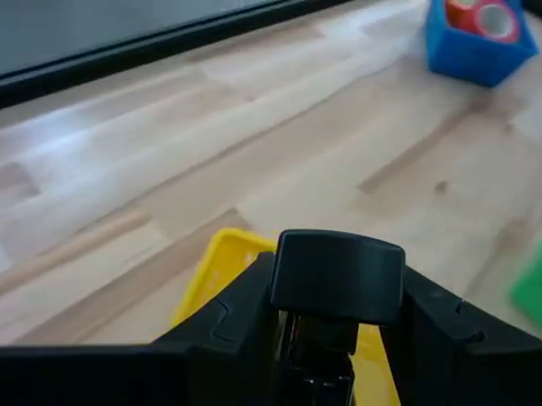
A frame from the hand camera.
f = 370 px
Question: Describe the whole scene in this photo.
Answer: A black gripper reaches in from the bottom of the view over a light wooden surface, with a yellow container partly hidden behind it. A blue container holding red and orange items, including what looks like a roll of tape, sits at the upper right. Part of a blurry green object shows at the right edge, and a dark-edged grey area runs across the upper left.

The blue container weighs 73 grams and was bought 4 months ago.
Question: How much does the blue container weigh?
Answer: 73 grams

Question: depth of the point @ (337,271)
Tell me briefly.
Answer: Approximately 0.076 m.

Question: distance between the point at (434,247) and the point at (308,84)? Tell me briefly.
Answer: I get 0.205 m.

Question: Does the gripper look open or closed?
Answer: The gripper looks closed, or nearly so, around a black object.

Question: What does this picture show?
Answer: It shows a close view from a gripper-mounted camera of a black gripper above a wooden surface with colourful containers on it.

